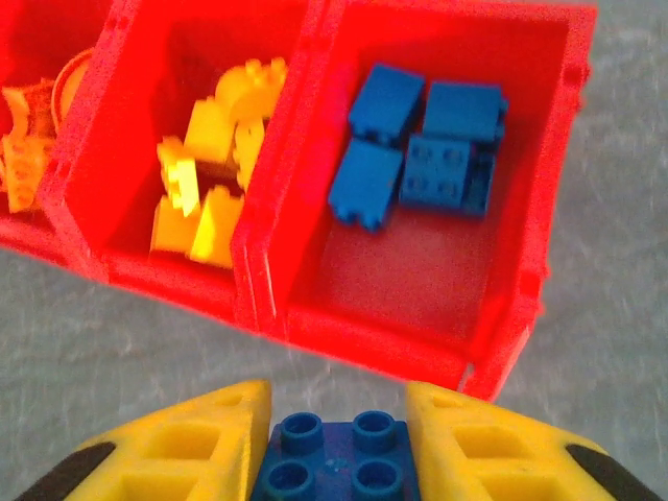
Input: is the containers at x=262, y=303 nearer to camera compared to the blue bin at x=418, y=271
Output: yes
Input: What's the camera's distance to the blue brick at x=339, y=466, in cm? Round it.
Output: 8 cm
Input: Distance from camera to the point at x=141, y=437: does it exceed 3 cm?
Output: yes
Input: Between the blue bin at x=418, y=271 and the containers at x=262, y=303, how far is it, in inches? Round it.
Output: 4 in
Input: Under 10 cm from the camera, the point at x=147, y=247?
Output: no
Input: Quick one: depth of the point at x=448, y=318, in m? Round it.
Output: 0.23 m
